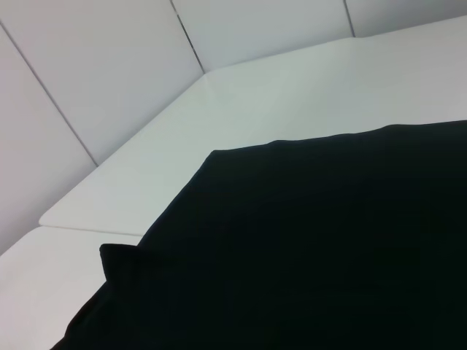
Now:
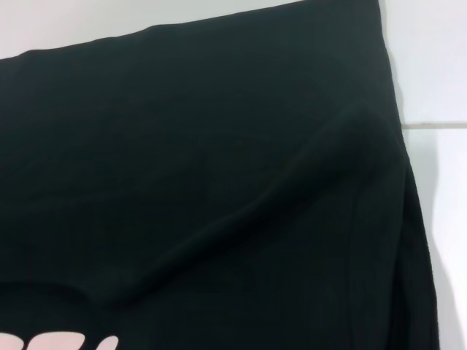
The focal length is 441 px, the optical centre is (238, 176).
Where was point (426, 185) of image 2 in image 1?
out of view
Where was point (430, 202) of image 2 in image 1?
out of view
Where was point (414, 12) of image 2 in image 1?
out of view
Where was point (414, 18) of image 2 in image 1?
out of view
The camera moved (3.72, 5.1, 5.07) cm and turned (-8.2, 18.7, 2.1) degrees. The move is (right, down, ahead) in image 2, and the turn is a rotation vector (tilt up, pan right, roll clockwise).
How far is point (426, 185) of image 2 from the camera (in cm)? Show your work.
In image 1: out of view, so can't triangulate
Depth ≈ 27.0 cm
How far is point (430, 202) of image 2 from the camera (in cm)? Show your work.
In image 1: out of view, so can't triangulate
Depth ≈ 26.0 cm
